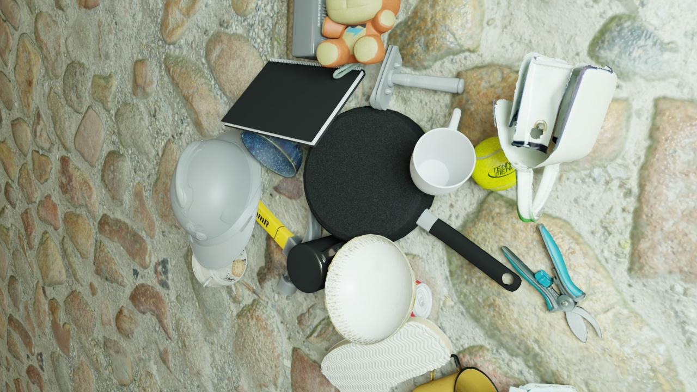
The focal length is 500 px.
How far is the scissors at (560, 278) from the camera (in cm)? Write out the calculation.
Edge pixels: (540, 235), (600, 330)
True size across the view ≈ 13.5 cm
Size in the image = √((600 - 540)² + (330 - 235)²) = 112 px
Distance = focal length × true size / size in the image = 500 × 13.5 / 112 = 60.3 cm
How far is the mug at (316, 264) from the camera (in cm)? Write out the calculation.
Edge pixels: (330, 235), (303, 292)
True size across the view ≈ 9.9 cm
Size in the image = √((330 - 303)² + (292 - 235)²) = 63 px
Distance = focal length × true size / size in the image = 500 × 9.9 / 63 = 78.6 cm
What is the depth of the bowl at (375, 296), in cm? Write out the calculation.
Edge pixels: (369, 234), (369, 344)
True size across the view ≈ 14.8 cm
Size in the image = 344 - 234 = 110 px
Distance = focal length × true size / size in the image = 500 × 14.8 / 110 = 67.3 cm
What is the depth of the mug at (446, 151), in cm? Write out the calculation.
Edge pixels: (458, 109), (425, 193)
True size across the view ≈ 11.2 cm
Size in the image = √((458 - 425)² + (193 - 109)²) = 90 px
Distance = focal length × true size / size in the image = 500 × 11.2 / 90 = 62.2 cm
